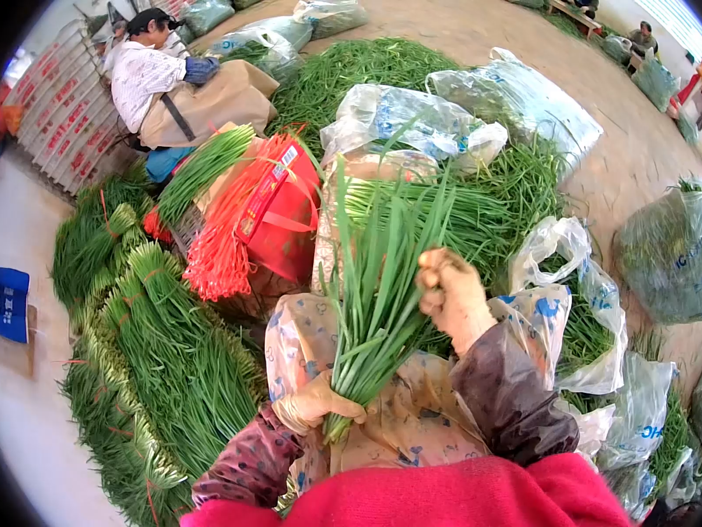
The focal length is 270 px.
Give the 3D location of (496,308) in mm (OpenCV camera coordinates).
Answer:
(306, 96, 505)

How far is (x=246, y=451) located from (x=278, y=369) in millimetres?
182

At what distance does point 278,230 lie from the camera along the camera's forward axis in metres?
0.659

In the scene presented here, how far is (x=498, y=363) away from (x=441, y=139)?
728mm

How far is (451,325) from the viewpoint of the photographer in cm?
31.4

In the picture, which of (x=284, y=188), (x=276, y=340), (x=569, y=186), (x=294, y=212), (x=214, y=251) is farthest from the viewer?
(x=569, y=186)

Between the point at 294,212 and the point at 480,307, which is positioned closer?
the point at 480,307

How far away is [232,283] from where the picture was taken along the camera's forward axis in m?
0.534

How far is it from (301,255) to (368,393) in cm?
57.8

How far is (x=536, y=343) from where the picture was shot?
1.263 feet

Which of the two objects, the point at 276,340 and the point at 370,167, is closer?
the point at 276,340

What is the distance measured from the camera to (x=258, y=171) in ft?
1.985

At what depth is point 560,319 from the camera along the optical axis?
39.8 cm

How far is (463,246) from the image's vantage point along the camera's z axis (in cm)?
59.1

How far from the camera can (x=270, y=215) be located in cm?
61.4

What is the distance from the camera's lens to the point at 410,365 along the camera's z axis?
1.519 feet

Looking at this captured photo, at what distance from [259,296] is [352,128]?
0.680 meters

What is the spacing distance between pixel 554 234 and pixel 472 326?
1.523 feet

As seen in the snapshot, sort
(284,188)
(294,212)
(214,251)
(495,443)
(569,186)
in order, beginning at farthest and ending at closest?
(569,186), (294,212), (284,188), (214,251), (495,443)

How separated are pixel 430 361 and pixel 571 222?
60.9 cm

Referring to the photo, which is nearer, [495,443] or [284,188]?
[495,443]

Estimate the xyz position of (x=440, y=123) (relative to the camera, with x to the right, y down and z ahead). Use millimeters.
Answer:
(323, -521, 858)

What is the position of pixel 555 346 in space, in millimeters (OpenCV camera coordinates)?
(383, 156, 380)
